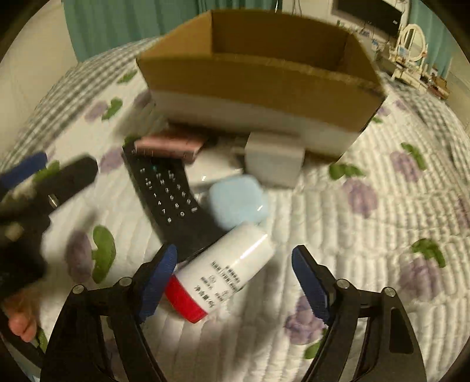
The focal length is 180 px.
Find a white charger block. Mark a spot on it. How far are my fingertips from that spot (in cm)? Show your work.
Where the fingertips would meet: pixel (236, 247), depth ≈ 12.9 cm
White charger block: pixel (273, 162), depth ≈ 15.5 cm
Forward = object depth - fingertip depth = 15.5 - 12.9 = 2.6 cm
Right of the fingertips ≈ 3.3 cm
Down from the fingertips ≈ -6.8 cm
Straight-line distance = sqrt(forward^2 + right^2 + down^2) = sqrt(2.6^2 + 3.3^2 + (-6.8)^2) = 8.0 cm
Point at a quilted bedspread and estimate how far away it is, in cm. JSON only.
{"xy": [367, 235], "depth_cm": 12.8}
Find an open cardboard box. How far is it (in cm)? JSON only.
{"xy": [264, 79], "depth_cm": 11.0}
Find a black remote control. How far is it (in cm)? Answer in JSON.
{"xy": [173, 203], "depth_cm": 14.3}
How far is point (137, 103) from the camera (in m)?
0.219
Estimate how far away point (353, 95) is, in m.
0.094
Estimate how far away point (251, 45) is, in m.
0.221
